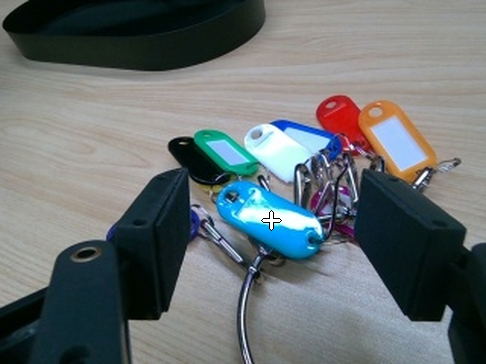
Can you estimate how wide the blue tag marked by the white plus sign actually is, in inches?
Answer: 0.8in
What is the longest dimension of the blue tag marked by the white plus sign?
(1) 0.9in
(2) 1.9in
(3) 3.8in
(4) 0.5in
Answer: (2)
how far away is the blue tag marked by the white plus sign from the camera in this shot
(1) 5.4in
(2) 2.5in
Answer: (1)
